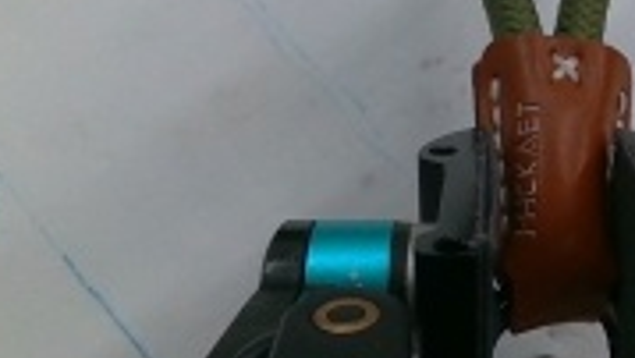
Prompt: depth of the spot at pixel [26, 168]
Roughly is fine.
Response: 15 cm

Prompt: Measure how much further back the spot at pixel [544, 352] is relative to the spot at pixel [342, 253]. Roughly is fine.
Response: 3 cm

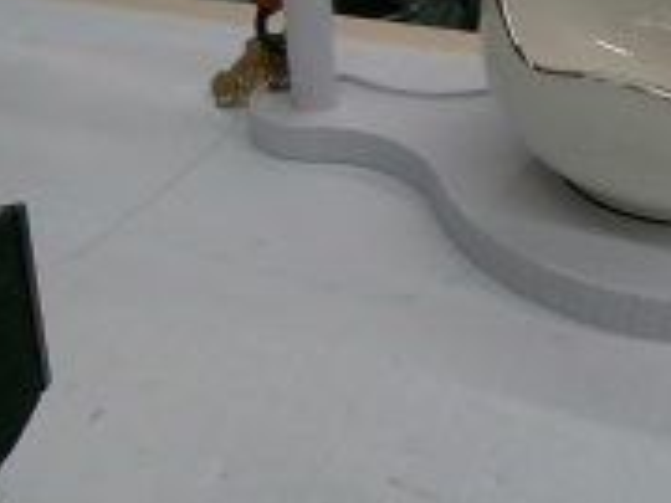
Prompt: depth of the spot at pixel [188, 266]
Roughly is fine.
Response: 28 cm

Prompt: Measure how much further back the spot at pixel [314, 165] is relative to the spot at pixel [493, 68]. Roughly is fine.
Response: 7 cm

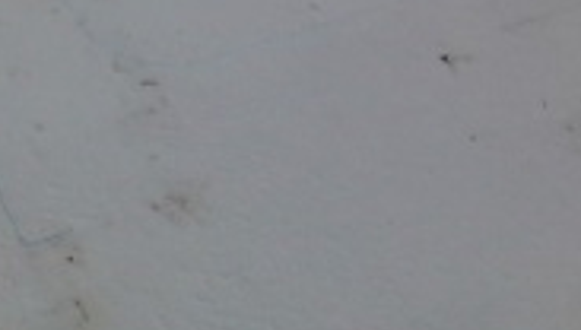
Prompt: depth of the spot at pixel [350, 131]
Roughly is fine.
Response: 23 cm

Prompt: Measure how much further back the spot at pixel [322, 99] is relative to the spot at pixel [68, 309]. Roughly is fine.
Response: 7 cm

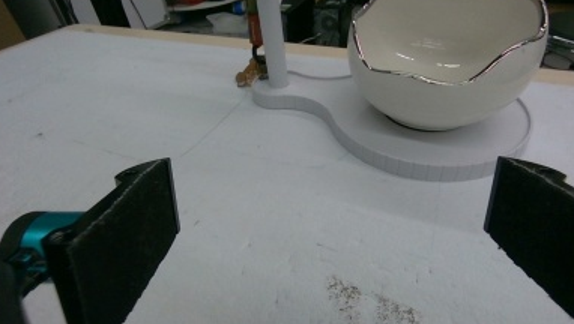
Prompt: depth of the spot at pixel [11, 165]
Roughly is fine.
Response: 29 cm

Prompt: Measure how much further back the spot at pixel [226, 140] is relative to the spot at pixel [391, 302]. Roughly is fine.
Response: 12 cm

